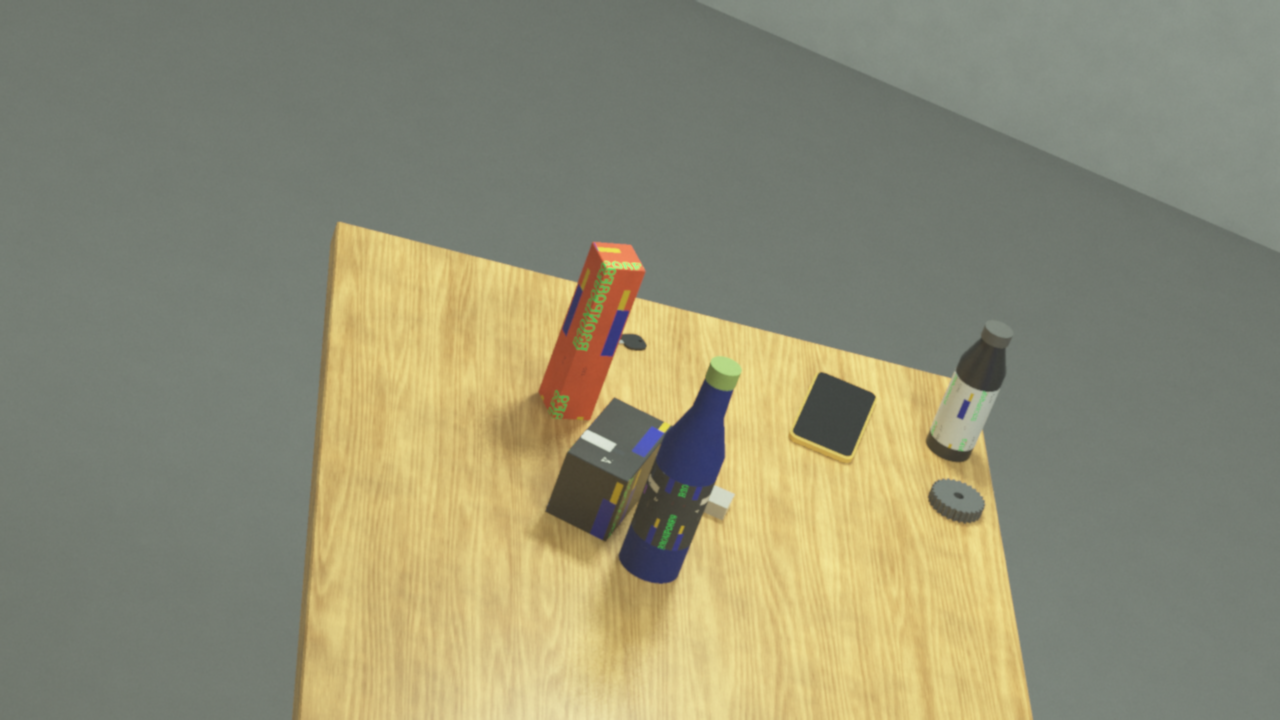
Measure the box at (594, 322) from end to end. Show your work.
Real size: about 18.8 cm
Edges: (560, 418), (623, 245)
Apparent size = sqrt((623 - 560)^2 + (418 - 245)^2) = 184 px
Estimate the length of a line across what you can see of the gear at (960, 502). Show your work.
Real size: about 5.7 cm
Edges: (930, 489), (982, 512)
Apparent size = sqrt((982 - 930)^2 + (512 - 489)^2) = 57 px
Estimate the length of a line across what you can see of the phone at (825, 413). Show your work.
Real size: about 6.7 cm
Edges: (802, 404), (863, 429)
Apparent size = sqrt((863 - 802)^2 + (429 - 404)^2) = 66 px
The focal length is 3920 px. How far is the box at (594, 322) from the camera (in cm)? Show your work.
Distance from the camera = focal length * real size / apparent size = 3920 * 18.8 / 184 = 400.5 cm
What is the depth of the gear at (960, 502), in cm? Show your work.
Distance from the camera = focal length * real size / apparent size = 3920 * 5.7 / 57 = 392.0 cm
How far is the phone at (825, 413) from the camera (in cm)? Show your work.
Distance from the camera = focal length * real size / apparent size = 3920 * 6.7 / 66 = 397.9 cm
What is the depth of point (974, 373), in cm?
394.2
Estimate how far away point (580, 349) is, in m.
3.79
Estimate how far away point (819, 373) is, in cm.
404.2
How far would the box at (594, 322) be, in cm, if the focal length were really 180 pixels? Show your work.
Distance from the camera = focal length * real size / apparent size = 180 * 18.8 / 184 = 18.4 cm
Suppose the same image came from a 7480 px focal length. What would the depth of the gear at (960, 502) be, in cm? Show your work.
Distance from the camera = focal length * real size / apparent size = 7480 * 5.7 / 57 = 748.0 cm
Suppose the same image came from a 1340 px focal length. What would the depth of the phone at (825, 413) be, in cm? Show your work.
Distance from the camera = focal length * real size / apparent size = 1340 * 6.7 / 66 = 136.0 cm
